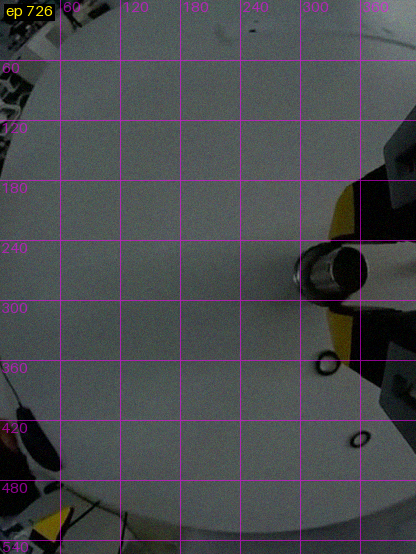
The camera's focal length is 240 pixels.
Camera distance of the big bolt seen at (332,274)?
Around 8.2 centimetres.
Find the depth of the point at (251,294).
Around 15.5 centimetres.
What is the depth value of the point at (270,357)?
Around 14.9 centimetres.
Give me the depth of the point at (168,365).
Around 17.0 centimetres.
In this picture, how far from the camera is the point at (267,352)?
Around 15.0 centimetres.
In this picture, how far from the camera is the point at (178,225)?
Around 17.2 centimetres.
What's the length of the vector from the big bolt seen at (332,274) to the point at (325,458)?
Around 16.3 centimetres.
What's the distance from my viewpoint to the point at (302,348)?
Around 14.3 centimetres.
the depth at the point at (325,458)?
Around 13.1 centimetres.
